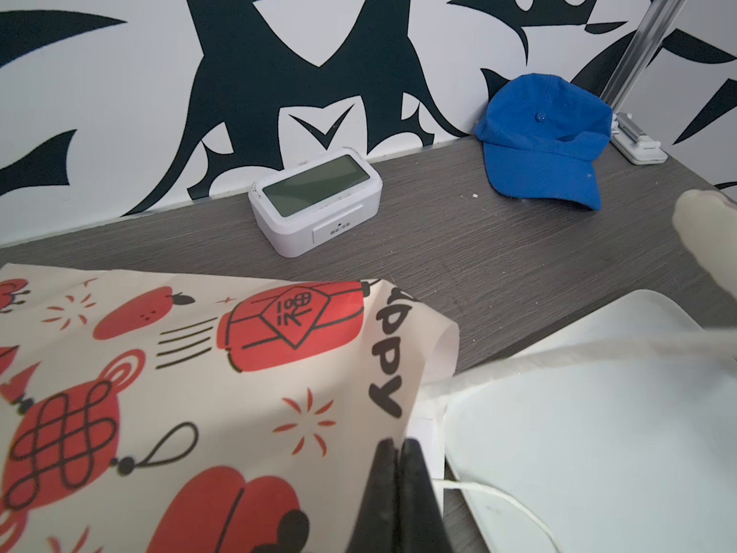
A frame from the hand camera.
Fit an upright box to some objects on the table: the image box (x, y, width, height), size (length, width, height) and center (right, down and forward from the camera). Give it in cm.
- white digital clock: [248, 148, 134, 110], [13.4, 7.7, 4.9], [-5.6, -7.2, 36.7] cm

